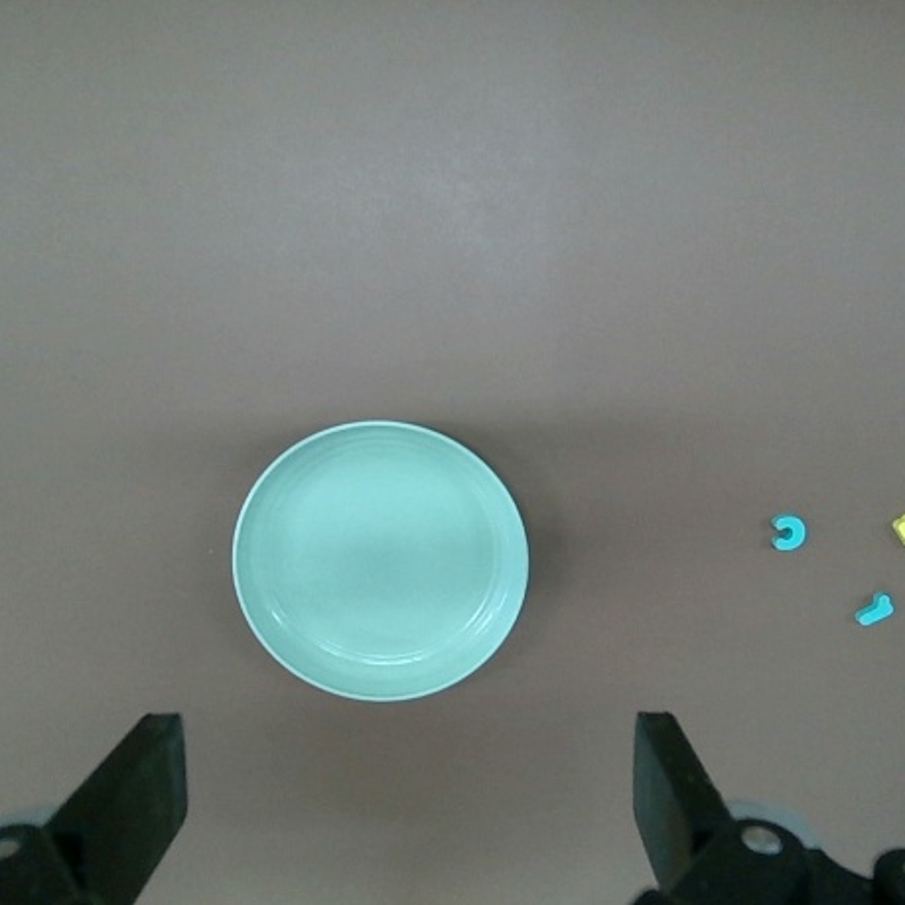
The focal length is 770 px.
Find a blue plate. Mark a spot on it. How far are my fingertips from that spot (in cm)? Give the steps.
Where the fingertips would meet: pixel (411, 729), depth ≈ 16.4 cm
Blue plate: pixel (381, 545), depth ≈ 53.1 cm
Forward = object depth − fingertip depth = 53.1 − 16.4 = 36.7 cm
Right of the fingertips ≈ -4.4 cm
Down from the fingertips ≈ 1.0 cm
Total distance = √(forward² + right² + down²) = √(36.7² + (-4.4)² + 1.0²) = 37.0 cm
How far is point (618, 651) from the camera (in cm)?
55.5
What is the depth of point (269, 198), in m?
0.492
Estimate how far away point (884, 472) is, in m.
0.533
